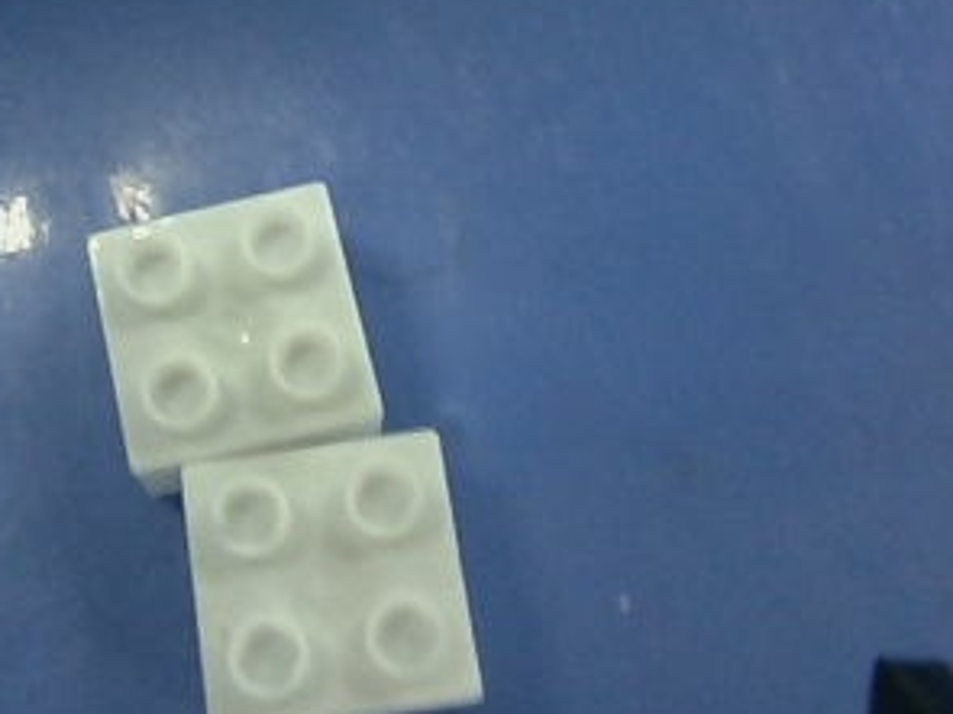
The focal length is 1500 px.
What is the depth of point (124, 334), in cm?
19.1
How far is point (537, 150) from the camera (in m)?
0.218
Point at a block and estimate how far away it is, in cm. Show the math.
Location: (331, 599)
Opposite edges: (194, 603), (459, 565)
Apparent span = √((459 − 194)² + (603 − 565)²) = 268 px
Physical span ≈ 3.2 cm
Depth = focal length × physical span ÷ apparent span = 1500 × 3.2 ÷ 268 = 17.9 cm
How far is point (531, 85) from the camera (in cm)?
22.2
